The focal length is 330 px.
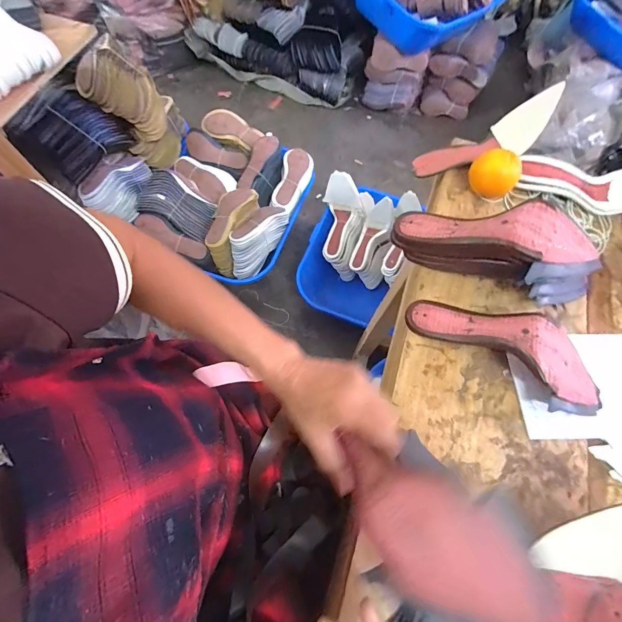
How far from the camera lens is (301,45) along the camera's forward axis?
5.234 feet

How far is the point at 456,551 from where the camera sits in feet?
0.748

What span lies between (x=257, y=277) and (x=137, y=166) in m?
0.585

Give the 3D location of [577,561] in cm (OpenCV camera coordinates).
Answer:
(26.6, 24.9, 33.0)

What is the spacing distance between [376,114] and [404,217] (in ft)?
5.037

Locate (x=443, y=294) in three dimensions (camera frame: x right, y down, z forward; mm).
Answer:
(184, -23, 460)

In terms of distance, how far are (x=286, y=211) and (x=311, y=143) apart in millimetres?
627

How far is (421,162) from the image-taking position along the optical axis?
56.6 centimetres

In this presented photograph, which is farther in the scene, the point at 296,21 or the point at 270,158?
the point at 296,21

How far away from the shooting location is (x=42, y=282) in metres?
0.174

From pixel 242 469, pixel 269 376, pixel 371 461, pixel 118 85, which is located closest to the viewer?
pixel 371 461

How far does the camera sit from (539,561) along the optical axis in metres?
0.329

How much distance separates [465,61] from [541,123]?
135.2 centimetres

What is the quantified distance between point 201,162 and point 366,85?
101.0 cm

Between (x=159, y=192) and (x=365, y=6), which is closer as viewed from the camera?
(x=159, y=192)

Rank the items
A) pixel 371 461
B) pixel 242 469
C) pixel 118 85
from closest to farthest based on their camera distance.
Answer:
pixel 371 461 < pixel 242 469 < pixel 118 85

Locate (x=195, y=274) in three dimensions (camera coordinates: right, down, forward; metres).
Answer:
(-0.118, -0.037, 0.337)

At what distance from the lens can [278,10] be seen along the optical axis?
5.068ft

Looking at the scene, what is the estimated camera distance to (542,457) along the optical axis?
382mm

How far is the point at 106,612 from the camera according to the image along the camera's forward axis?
0.162 meters

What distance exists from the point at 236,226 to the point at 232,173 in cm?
24.9

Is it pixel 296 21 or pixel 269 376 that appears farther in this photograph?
pixel 296 21

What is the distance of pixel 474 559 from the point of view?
0.226 meters
